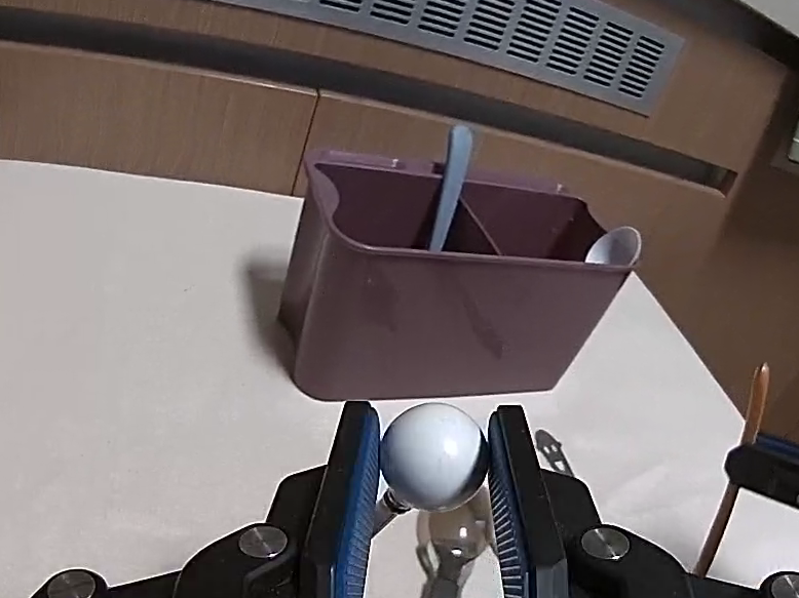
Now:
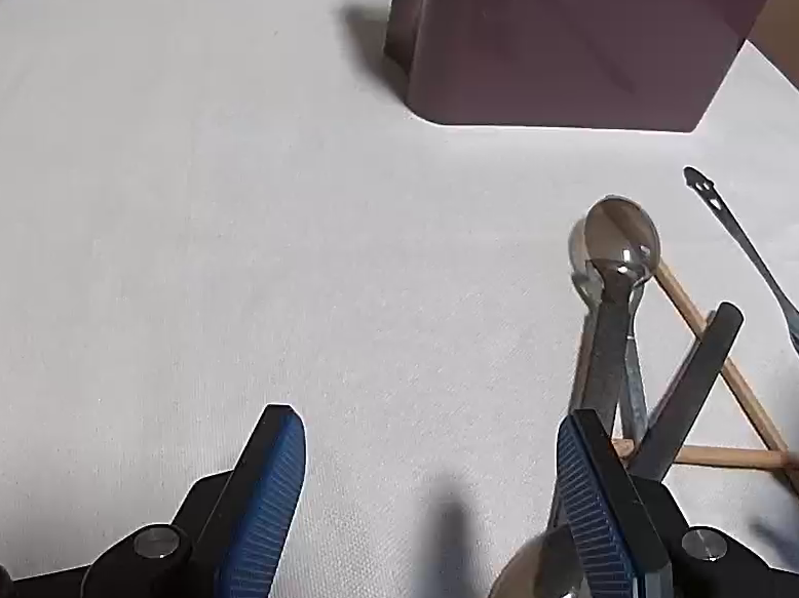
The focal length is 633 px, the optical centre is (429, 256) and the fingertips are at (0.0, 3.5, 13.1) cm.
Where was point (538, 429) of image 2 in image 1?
out of view
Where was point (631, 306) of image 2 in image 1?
[461, 579]
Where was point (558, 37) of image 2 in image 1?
[433, 316]
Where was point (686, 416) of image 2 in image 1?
out of view
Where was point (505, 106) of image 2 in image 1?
[379, 384]
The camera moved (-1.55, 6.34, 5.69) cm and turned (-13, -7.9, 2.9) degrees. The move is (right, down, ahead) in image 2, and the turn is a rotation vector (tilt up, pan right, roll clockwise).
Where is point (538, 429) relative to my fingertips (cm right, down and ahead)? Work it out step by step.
Match in image 1: out of view, so can't triangulate
Depth ≈ 19.0 cm
Right of the camera ≈ 3.4 cm
Down from the camera ≈ 5.4 cm
From the fingertips = (right, down, depth) - fingertips = (3.4, 5.4, 19.0) - (0.0, 3.5, 13.1) = (3.4, 1.9, 5.9) cm
Would the fingertips close on that exact spot? no
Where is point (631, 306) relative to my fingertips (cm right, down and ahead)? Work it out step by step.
Match in image 1: (461, 579)
Lens distortion: too large to triangulate
Depth ≈ 22.4 cm
Right of the camera ≈ 7.4 cm
Down from the camera ≈ 1.8 cm
From the fingertips = (right, down, depth) - fingertips = (7.4, 1.8, 22.4) - (0.0, 3.5, 13.1) = (7.4, -1.7, 9.3) cm
Would the fingertips close on that exact spot? no
